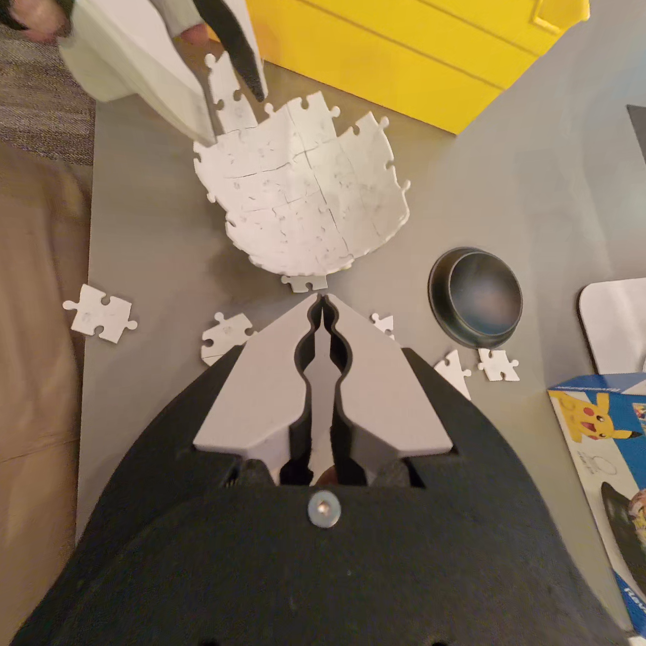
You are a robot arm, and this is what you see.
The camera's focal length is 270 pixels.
the spot at [114, 39] vs the spot at [497, 310], which is further away
A) the spot at [497, 310] B) the spot at [114, 39]
Answer: A
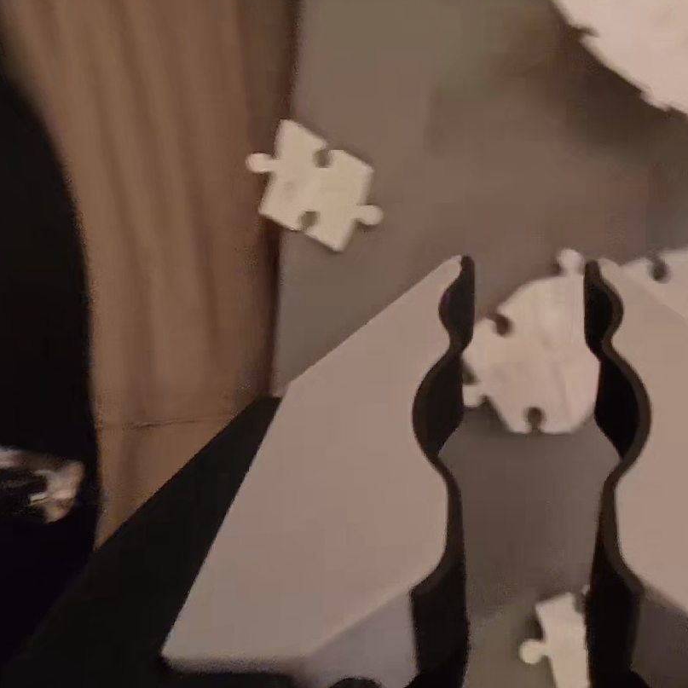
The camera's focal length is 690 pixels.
the spot at [624, 601] vs the spot at [137, 200], which is further away
A) the spot at [137, 200] B) the spot at [624, 601]
Answer: A
